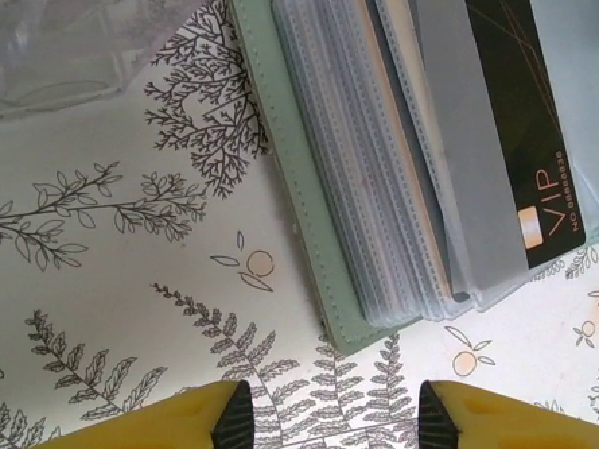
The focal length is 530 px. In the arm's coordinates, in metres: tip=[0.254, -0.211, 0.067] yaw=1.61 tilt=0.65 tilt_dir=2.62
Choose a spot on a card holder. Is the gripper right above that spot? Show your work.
Card holder: pixel (299, 151)
Going straight down, the gripper lands at: (262, 354)
Offset right in the picture ≈ 0.010 m
Offset up in the picture ≈ 0.057 m
Picture right, in the arm's axes = (cos(yaw), sin(yaw)) = (cos(1.61), sin(1.61)) = (-0.039, 0.999)
Picture up, in the arm's axes = (-sin(yaw), cos(yaw)) = (-0.999, -0.039)
Move = offset right × picture right + offset up × picture up = 0.010 × (-0.039, 0.999) + 0.057 × (-0.999, -0.039) = (-0.057, 0.008) m
Goal = tip + move = (0.254, -0.211) + (-0.057, 0.008) = (0.197, -0.203) m
Distance to move = √((-0.057)² + 0.008²) = 0.058 m
Lined up (within 0.02 m)? 0.058 ≥ 0.02, so no
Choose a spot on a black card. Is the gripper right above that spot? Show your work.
Black card: pixel (516, 117)
Going straight down, the gripper lands at: (262, 354)
Offset right in the picture ≈ 0.068 m
Offset up in the picture ≈ 0.065 m
Picture right, in the arm's axes = (cos(yaw), sin(yaw)) = (cos(1.61), sin(1.61)) = (-0.039, 0.999)
Picture up, in the arm's axes = (-sin(yaw), cos(yaw)) = (-0.999, -0.039)
Move = offset right × picture right + offset up × picture up = 0.068 × (-0.039, 0.999) + 0.065 × (-0.999, -0.039) = (-0.068, 0.065) m
Goal = tip + move = (0.254, -0.211) + (-0.068, 0.065) = (0.186, -0.146) m
Distance to move = √((-0.068)² + 0.065²) = 0.094 m
Lined up (within 0.02 m)? 0.094 ≥ 0.02, so no
